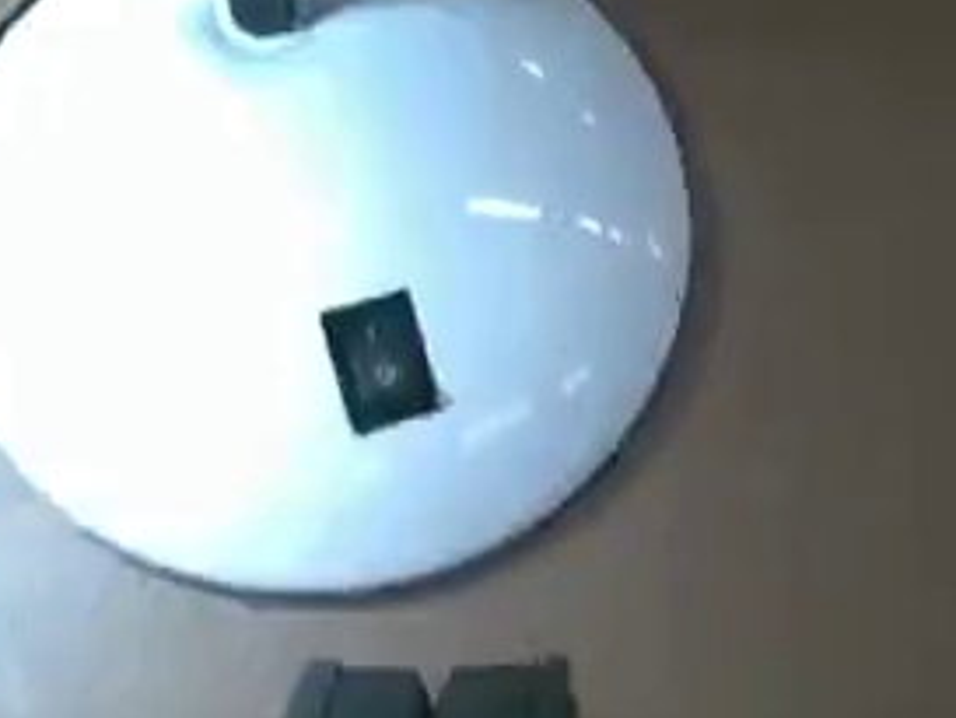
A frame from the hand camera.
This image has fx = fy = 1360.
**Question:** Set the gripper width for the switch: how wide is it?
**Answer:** 1.6 centimetres

